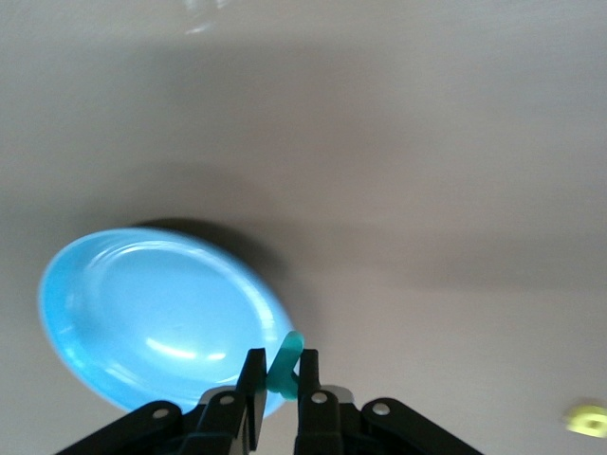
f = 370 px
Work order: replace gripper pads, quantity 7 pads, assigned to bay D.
Depth estimate for the spot at 283,365, please. In inches, please.
Answer: 6.0
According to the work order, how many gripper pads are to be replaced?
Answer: 7 pads
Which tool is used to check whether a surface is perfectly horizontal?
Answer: A spirit level
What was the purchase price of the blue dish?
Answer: The photo cannot show that.
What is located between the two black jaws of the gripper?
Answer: A small teal object
Estimate how far from the lens pixel 351,113 is. In inches, please.
Answer: 8.0
What's the length of the vector from the spot at 283,365 to pixel 274,295, in inches?
Answer: 4.6
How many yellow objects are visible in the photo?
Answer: There is one yellow object visible.
Report the depth value at pixel 248,202. In inches, please.
Answer: 9.3
